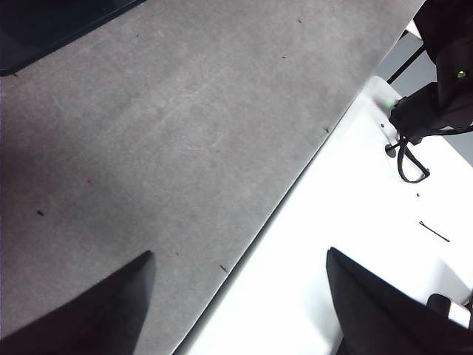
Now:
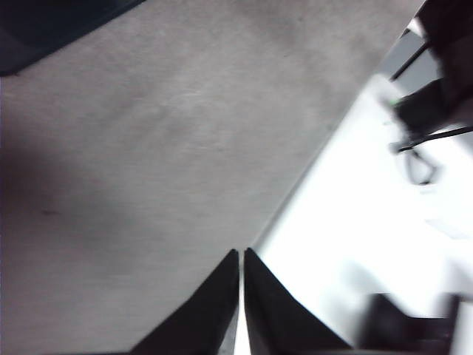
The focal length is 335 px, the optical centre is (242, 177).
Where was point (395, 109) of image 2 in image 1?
[391, 110]
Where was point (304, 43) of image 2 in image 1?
[302, 43]
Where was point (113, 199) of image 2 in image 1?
[109, 199]
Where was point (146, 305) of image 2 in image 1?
hidden
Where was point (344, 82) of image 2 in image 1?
[341, 83]
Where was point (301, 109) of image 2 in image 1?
[298, 110]
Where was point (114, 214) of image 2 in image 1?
[110, 214]
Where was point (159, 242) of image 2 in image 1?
[154, 243]
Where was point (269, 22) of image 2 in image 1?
[267, 21]
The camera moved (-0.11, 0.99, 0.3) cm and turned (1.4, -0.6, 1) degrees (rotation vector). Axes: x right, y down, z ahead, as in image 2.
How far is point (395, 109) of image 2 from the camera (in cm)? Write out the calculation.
In image 1: (391, 110)
Lens distortion: small
Corrected for the turn = (391, 110) rotated by (-1.4, 0.6, -1) degrees = (393, 116)
Parallax in y = 116 - 109 = 7 px, too small to triangulate
Estimated depth ≈ 47.7 cm
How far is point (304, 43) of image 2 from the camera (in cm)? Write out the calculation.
In image 1: (302, 43)
Lens distortion: small
Corrected for the turn = (302, 43) rotated by (-1.4, 0.6, -1) degrees = (303, 51)
Parallax in y = 51 - 43 = 8 px, too small to triangulate
Estimated depth ≈ 44.3 cm
